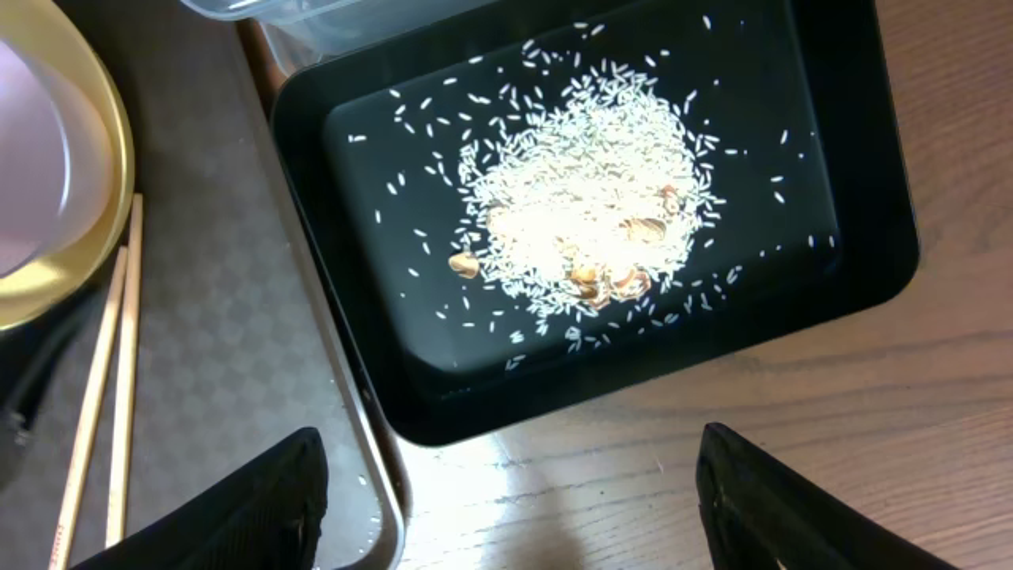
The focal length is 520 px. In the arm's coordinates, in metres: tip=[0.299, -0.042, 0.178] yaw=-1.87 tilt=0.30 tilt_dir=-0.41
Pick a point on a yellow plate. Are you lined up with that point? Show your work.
Yellow plate: at (40, 32)
Where the gripper would land: (490, 302)
Gap right in the picture ≈ -0.208 m
Gap up in the picture ≈ 0.128 m
Picture right, in the arm's axes = (cos(yaw), sin(yaw)) = (cos(-1.87), sin(-1.87)) = (-0.295, -0.956)
Picture up, in the arm's axes = (-sin(yaw), cos(yaw)) = (0.956, -0.295)
Move = gap right × picture right + gap up × picture up = -0.208 × (-0.295, -0.956) + 0.128 × (0.956, -0.295) = (0.184, 0.161) m
Target = tip + move = (0.299, -0.042) + (0.184, 0.161) = (0.483, 0.119) m
Distance to move = √(0.184² + 0.161²) = 0.244 m
Lined up (within 0.02 m)? 0.244 ≥ 0.02, so no
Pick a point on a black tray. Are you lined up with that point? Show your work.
Black tray: at (789, 54)
Where the gripper would land: (490, 302)
Gap right in the picture ≈ 0.154 m
Gap up in the picture ≈ 0.131 m
Picture right, in the arm's axes = (cos(yaw), sin(yaw)) = (cos(-1.87), sin(-1.87)) = (-0.295, -0.956)
Picture up, in the arm's axes = (-sin(yaw), cos(yaw)) = (0.956, -0.295)
Move = gap right × picture right + gap up × picture up = 0.154 × (-0.295, -0.956) + 0.131 × (0.956, -0.295) = (0.080, -0.186) m
Target = tip + move = (0.299, -0.042) + (0.080, -0.186) = (0.379, -0.228) m
Distance to move = √(0.080² + (-0.186)²) = 0.202 m
Lined up (within 0.02 m)? 0.202 ≥ 0.02, so no
